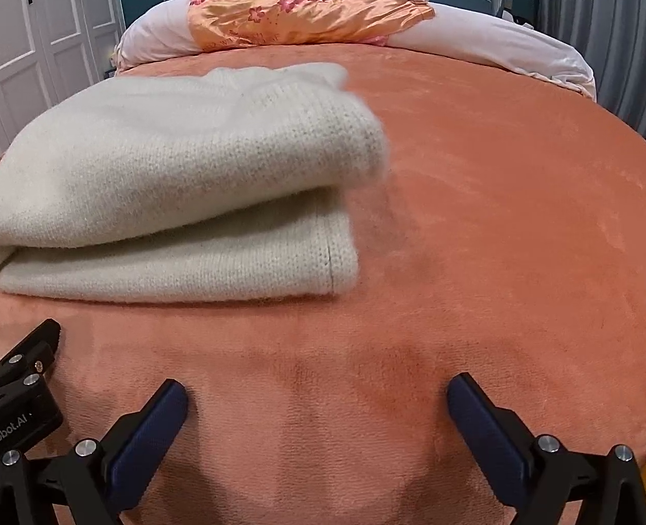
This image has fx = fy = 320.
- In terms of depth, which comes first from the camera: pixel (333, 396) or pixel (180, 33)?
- pixel (333, 396)
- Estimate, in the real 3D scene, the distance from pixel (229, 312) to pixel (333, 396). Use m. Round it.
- about 0.06 m
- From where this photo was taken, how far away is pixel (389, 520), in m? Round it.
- about 0.07 m
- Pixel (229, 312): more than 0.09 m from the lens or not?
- yes
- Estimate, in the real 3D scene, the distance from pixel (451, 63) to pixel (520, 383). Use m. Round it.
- about 0.78 m
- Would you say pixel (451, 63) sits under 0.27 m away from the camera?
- no
